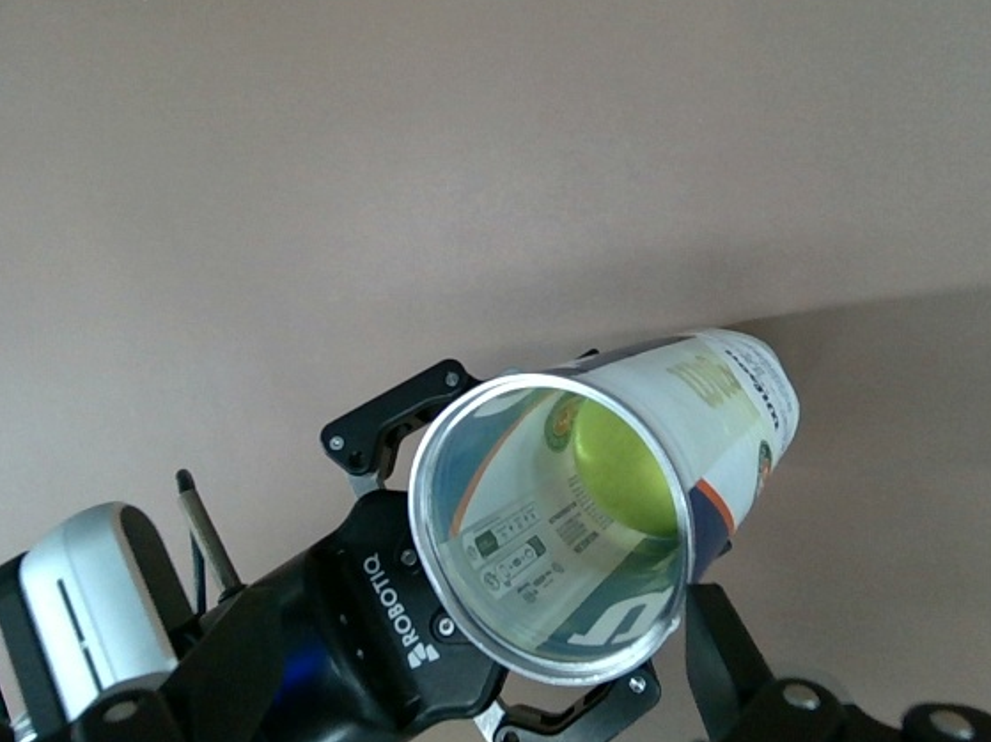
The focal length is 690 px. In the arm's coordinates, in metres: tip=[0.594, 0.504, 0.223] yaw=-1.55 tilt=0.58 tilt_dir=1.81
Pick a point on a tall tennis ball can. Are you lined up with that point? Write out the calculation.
Tall tennis ball can: at (582, 487)
Spot straight below the gripper: (640, 464)
Gap right in the image: about -0.019 m
Gap up in the image: about -0.011 m
Image right, in the arm's axes = (cos(yaw), sin(yaw)) = (cos(-1.55), sin(-1.55)) = (0.021, -1.000)
Image up, in the arm's axes = (-sin(yaw), cos(yaw)) = (1.000, 0.021)
Move = gap right * image right + gap up * image up = -0.019 * (0.021, -1.000) + (-0.011) * (1.000, 0.021) = (-0.011, 0.019) m
New position = tip + move = (0.594, 0.504) + (-0.011, 0.019) = (0.583, 0.523) m
Distance to move = sqrt((-0.011)^2 + 0.019^2) = 0.022 m
Lined up (within 0.02 m)? 0.022 >= 0.02, so no
